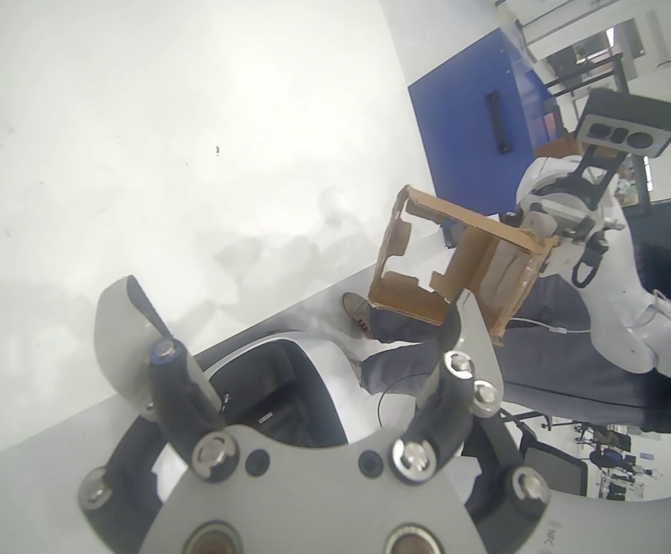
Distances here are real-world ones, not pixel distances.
The spot at pixel column 559, row 414 is how far from the spot at pixel column 527, row 391? Answer in a sentence. -> They're about 9.2 cm apart.
How far do you reckon the spot at pixel column 343, row 112 is from the spot at pixel column 28, row 268? Answer in a sentence. -> I get 47.7 cm.
closer one? the spot at pixel column 172, row 326 / the spot at pixel column 343, row 112
Tell me briefly. -> The spot at pixel column 172, row 326.
Quick one: depth of the spot at pixel column 527, row 391? Tell me briefly. -> Approximately 72.7 cm.
